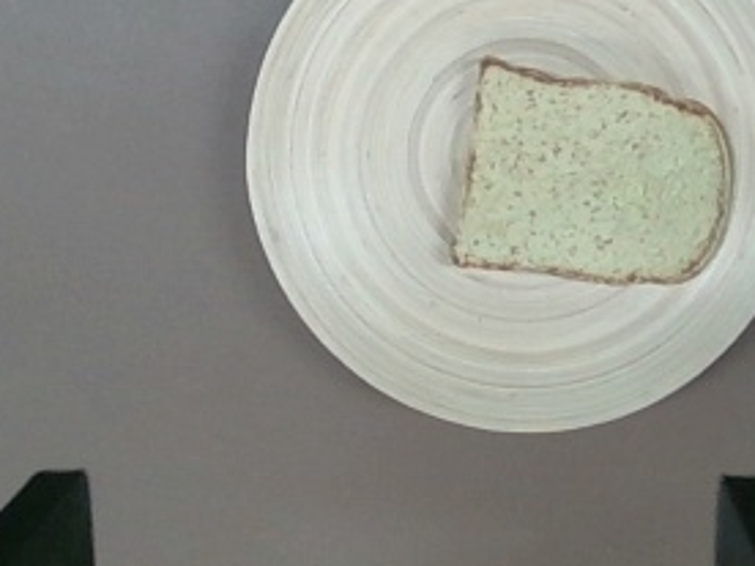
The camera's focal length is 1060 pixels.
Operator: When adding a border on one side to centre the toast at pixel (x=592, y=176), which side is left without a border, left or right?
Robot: left
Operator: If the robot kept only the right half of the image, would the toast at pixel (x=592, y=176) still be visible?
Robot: yes
